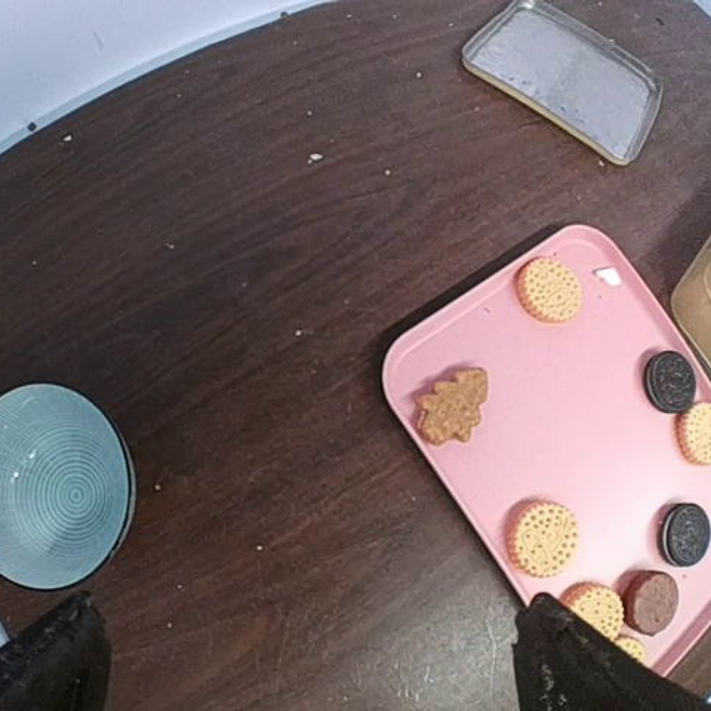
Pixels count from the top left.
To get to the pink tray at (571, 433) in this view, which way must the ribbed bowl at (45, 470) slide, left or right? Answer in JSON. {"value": "right"}
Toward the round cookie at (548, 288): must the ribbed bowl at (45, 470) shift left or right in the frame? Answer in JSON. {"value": "right"}
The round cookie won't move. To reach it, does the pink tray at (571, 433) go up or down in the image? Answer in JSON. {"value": "up"}
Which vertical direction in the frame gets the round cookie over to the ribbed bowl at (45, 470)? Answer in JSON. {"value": "down"}
